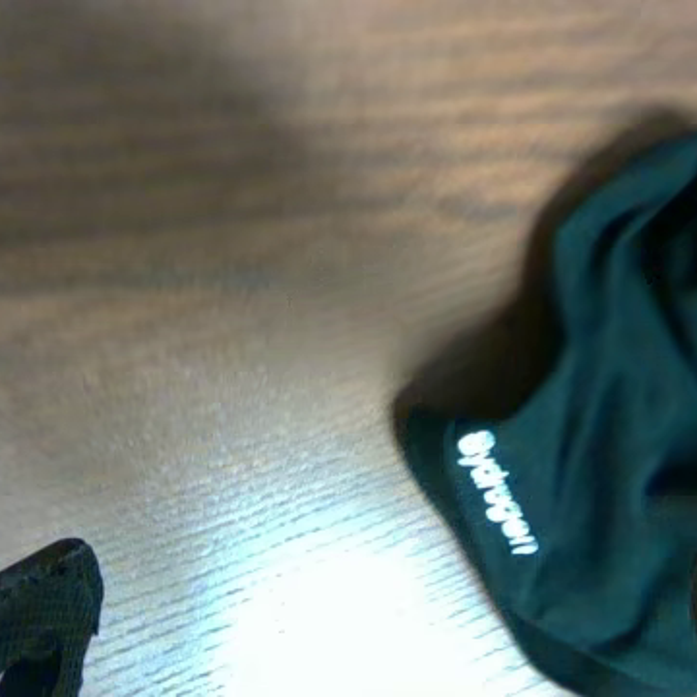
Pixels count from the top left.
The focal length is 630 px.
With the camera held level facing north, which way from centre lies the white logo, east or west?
East
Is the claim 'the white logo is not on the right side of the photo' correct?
No
